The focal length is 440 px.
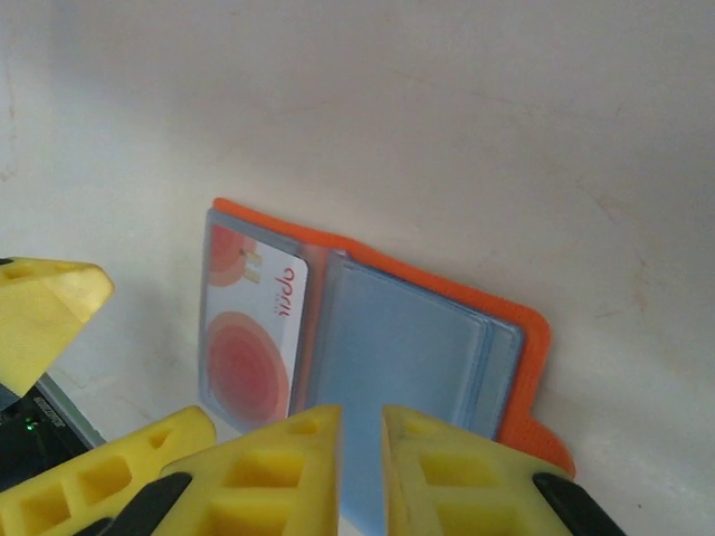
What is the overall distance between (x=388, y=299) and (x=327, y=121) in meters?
0.065

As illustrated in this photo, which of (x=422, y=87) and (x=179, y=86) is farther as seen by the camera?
(x=179, y=86)

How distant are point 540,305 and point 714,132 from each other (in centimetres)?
5.5

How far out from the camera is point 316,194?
15.9 centimetres

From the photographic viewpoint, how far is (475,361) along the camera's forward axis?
0.419 feet

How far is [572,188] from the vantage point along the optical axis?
0.111 meters

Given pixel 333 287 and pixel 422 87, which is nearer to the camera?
pixel 422 87

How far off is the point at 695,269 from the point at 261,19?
15.7 centimetres

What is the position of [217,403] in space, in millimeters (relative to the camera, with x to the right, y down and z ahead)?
(-66, 65, 208)

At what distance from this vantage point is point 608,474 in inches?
4.63

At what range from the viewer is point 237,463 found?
6.9cm

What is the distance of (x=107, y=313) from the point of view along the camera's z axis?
0.890 feet

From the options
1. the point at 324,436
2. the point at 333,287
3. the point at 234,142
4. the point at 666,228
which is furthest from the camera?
the point at 234,142

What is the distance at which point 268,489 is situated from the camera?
0.197 ft

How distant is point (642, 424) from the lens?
111 mm

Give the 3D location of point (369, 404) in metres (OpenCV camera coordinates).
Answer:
(0.005, 0.047, 0.151)

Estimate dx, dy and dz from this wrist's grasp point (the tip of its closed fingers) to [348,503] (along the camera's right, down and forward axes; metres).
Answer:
(-0.004, 0.057, 0.075)

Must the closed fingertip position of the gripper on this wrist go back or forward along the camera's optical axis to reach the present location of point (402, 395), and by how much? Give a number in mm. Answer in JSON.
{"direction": "forward", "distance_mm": 49}

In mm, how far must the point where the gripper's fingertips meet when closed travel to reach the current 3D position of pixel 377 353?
52

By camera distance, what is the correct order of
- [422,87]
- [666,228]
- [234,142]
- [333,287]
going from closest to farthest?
[666,228]
[422,87]
[333,287]
[234,142]

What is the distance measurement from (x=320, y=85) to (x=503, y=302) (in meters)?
0.094

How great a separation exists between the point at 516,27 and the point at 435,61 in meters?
0.023

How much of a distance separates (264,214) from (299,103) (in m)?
0.045

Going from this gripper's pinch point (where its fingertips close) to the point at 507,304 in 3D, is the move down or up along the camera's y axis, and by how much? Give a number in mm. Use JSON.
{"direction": "up", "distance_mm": 23}

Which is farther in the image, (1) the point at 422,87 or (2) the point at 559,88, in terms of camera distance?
(1) the point at 422,87

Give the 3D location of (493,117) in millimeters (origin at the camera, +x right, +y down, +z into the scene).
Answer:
(38, -41, 119)

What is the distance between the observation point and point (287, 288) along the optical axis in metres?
0.166
